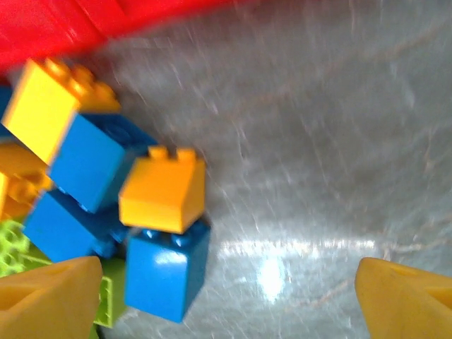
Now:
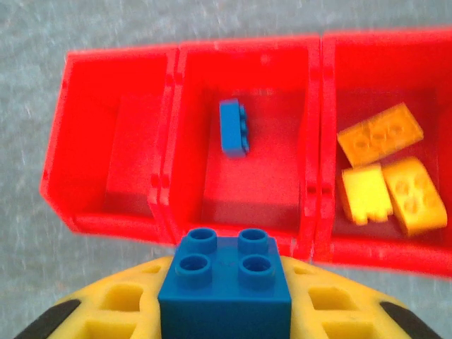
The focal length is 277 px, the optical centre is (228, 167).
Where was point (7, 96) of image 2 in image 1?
out of view
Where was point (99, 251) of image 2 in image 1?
out of view
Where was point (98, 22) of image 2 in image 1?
out of view
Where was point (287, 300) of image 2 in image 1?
on the gripper
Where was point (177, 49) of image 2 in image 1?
out of view
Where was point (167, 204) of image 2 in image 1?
out of view
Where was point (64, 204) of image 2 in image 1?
out of view
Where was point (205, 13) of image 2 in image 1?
out of view
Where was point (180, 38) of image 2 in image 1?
out of view
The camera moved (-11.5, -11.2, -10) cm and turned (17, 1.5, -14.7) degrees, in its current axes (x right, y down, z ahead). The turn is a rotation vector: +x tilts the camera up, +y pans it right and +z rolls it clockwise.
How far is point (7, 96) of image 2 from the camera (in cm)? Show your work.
Match in image 1: out of view, so can't triangulate
Estimated depth ~ 39.1 cm
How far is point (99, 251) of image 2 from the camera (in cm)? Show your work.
Match in image 1: out of view, so can't triangulate
Estimated depth ~ 31.2 cm
